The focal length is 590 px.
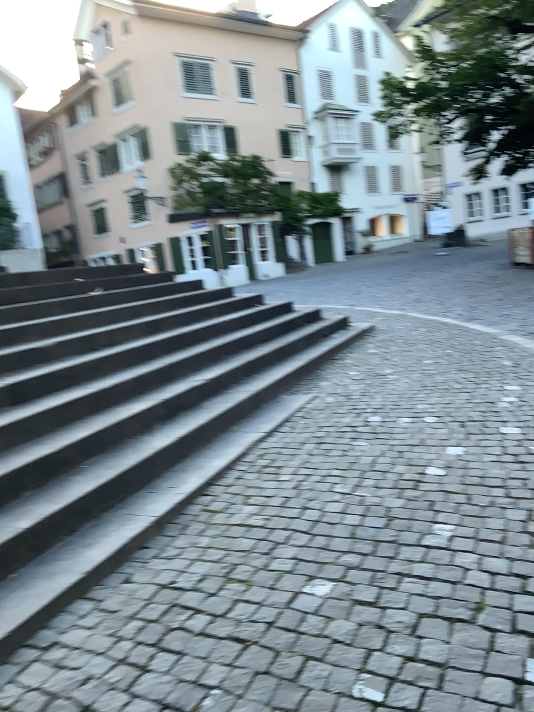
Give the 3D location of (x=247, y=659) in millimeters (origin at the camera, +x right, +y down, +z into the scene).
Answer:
(-58, 983, 1874)

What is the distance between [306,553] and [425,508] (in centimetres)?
65

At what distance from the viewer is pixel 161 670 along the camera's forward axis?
188 cm

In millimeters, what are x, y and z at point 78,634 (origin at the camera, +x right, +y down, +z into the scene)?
(-664, 1011, 2096)

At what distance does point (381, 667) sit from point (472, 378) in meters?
3.41

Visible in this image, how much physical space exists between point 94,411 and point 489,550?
251cm

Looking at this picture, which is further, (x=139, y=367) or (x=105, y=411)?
(x=139, y=367)

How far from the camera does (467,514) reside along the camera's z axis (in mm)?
2660

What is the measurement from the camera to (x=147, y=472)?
3.35m

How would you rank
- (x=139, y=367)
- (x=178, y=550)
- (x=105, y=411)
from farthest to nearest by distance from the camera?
(x=139, y=367) → (x=105, y=411) → (x=178, y=550)

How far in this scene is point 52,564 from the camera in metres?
2.49

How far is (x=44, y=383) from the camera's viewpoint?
401cm

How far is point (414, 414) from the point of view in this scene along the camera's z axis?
4156 mm

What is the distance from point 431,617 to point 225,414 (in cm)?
257

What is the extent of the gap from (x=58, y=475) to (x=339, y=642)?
1809 millimetres

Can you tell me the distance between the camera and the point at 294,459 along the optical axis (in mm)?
3576

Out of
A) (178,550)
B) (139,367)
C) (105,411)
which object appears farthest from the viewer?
(139,367)

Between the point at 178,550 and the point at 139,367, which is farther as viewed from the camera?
the point at 139,367

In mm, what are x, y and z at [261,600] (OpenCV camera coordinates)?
(-16, 928, 2178)

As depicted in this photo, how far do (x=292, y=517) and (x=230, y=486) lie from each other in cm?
53

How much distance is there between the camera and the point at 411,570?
2268 millimetres

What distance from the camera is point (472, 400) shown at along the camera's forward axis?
4285 millimetres
